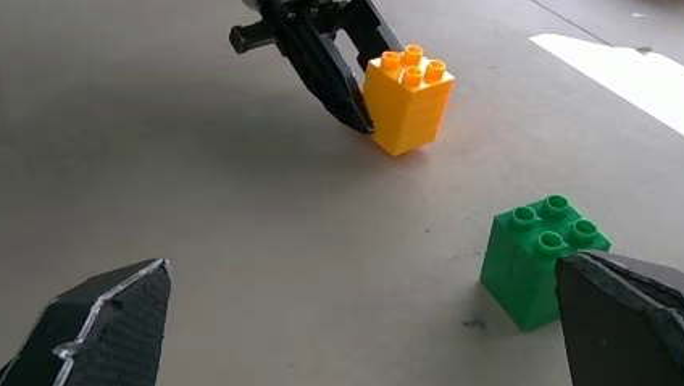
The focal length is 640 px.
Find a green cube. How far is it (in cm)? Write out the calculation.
Pixel: (533, 234)
Edges: (497, 298), (578, 211)
Size in pixels = √((578 - 497)² + (298 - 211)²) = 119 px
Real size ≈ 4.5 cm
Depth = focal length × real size / size in pixels = 640 × 4.5 / 119 = 24.2 cm
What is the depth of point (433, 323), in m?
0.24
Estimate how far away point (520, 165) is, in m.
0.31
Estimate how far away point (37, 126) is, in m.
0.35
